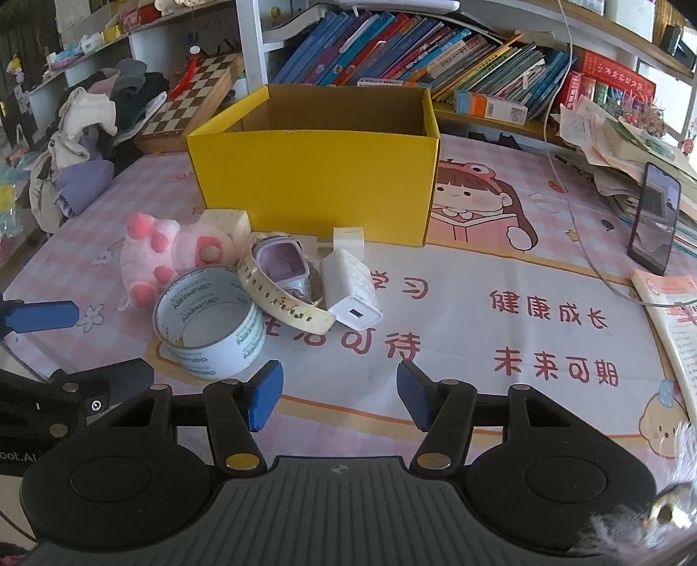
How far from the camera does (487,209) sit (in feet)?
1.215

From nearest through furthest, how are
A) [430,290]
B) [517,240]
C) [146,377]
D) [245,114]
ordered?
[146,377] → [430,290] → [517,240] → [245,114]

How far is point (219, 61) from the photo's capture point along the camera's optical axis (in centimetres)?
56.7

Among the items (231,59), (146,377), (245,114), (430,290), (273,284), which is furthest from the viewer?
(231,59)

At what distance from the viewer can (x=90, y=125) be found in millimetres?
447

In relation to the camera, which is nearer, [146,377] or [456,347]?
[146,377]

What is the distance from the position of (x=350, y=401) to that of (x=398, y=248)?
6.55 inches

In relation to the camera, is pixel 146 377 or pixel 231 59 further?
pixel 231 59

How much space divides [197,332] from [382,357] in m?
0.157

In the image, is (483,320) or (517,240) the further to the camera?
(517,240)

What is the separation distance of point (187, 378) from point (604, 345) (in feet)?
1.227

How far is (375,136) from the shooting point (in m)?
0.241

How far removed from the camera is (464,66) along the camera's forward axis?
0.506 m

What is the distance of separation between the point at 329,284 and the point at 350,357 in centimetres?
5.7

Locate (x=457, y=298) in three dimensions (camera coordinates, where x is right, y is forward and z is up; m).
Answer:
(0.108, 0.276, -0.008)

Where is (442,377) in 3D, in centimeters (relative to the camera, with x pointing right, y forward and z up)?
(7.8, 22.6, -6.5)

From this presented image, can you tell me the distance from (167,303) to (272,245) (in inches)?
3.92

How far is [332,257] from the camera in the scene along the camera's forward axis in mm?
254

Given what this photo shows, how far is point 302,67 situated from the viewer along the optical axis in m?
0.595

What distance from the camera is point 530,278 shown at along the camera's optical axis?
28.9cm

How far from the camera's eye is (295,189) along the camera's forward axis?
297 mm

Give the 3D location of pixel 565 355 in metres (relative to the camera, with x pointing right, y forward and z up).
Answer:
(0.199, 0.228, -0.057)

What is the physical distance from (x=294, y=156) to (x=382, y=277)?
0.445 feet
